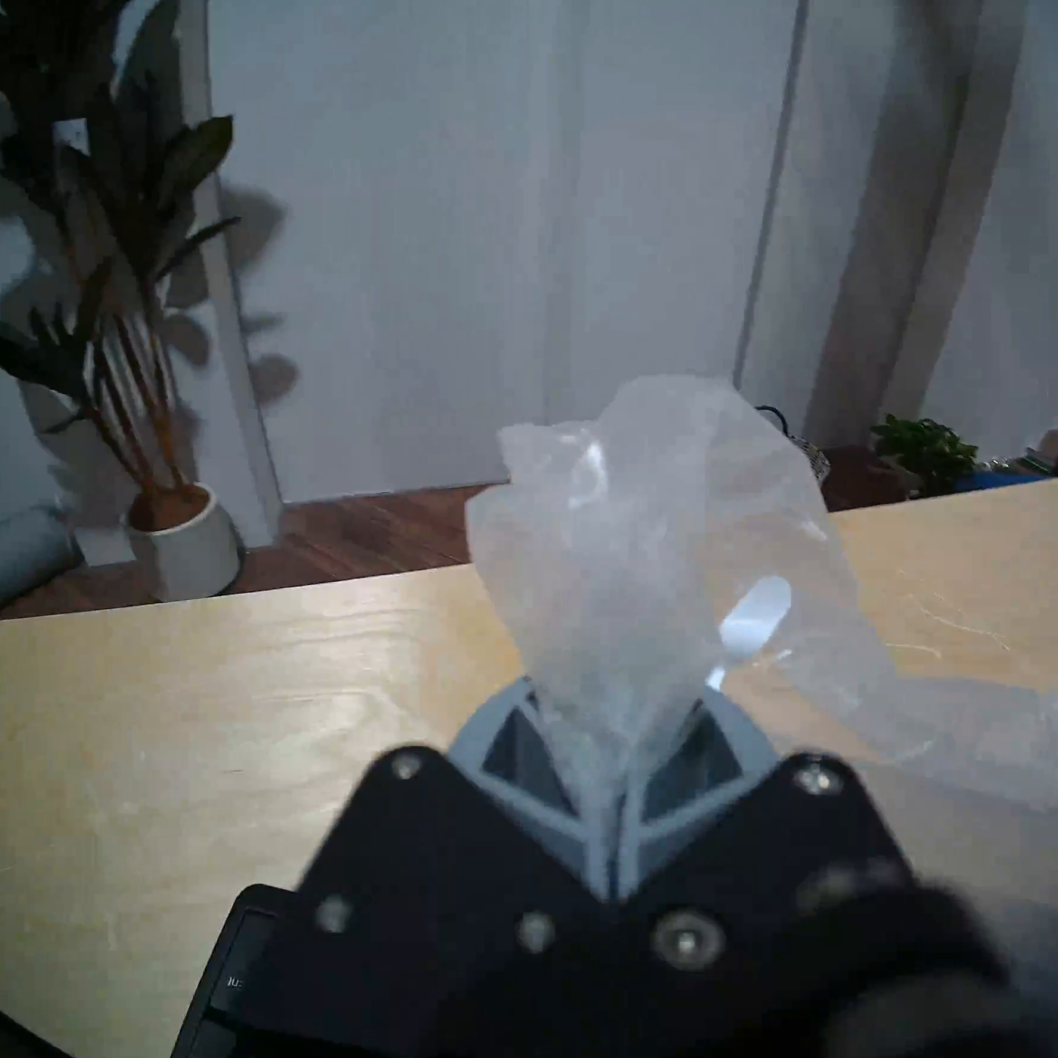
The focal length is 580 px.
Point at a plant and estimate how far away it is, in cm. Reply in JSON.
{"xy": [924, 445], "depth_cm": 180.3}
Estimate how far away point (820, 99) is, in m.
1.47
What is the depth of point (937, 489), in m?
1.78
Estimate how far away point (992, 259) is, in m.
1.71
